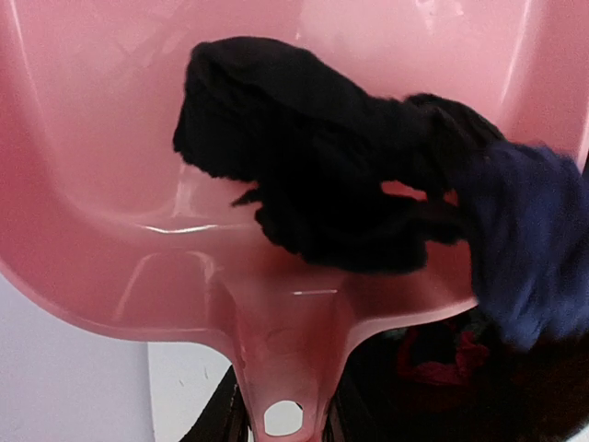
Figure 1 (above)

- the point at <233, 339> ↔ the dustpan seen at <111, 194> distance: 4.8 centimeters
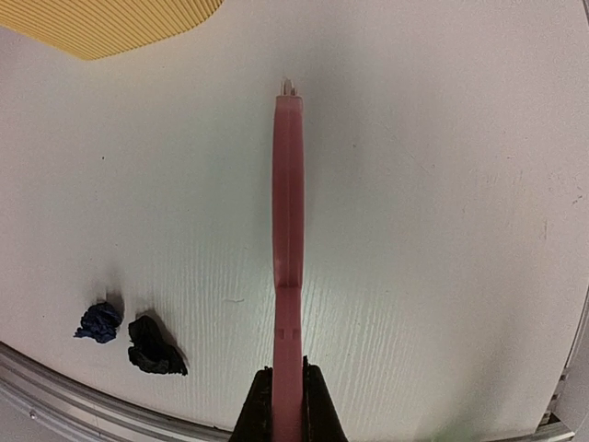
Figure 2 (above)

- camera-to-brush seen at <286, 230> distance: 10.0 centimeters
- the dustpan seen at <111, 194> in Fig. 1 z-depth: 7.2 centimeters
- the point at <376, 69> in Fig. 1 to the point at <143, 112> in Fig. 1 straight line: 5.5 centimeters
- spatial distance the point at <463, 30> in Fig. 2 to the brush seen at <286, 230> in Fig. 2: 28.6 centimeters
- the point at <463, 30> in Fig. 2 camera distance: 23.5 centimeters
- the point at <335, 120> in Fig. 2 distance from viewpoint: 24.9 centimeters
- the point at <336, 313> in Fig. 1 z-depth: 6.9 centimeters
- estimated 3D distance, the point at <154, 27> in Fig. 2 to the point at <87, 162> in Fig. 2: 14.4 centimeters
